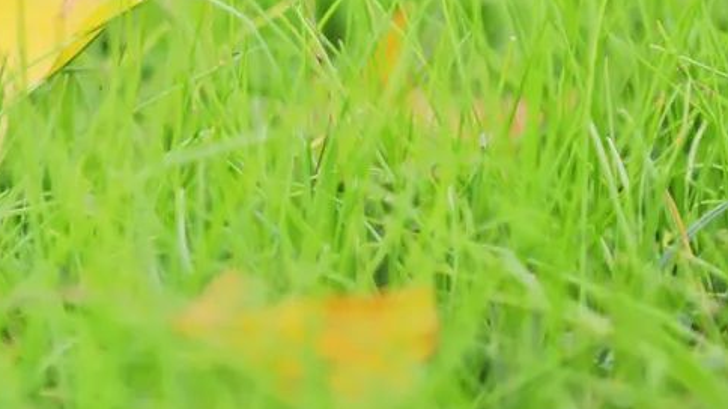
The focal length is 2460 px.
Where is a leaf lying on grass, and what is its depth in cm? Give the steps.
Pixel: (318, 336)
Endpoints: (175, 322), (438, 345)
Size in pixels = sqrt((438 - 175)^2 + (345 - 322)^2) = 264 px
Real size ≈ 5.0 cm
Depth = focal length * real size / size in pixels = 2460 * 5.0 / 264 = 46.6 cm
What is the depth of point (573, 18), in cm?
53.8
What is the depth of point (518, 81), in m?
0.523
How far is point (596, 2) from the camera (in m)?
0.541
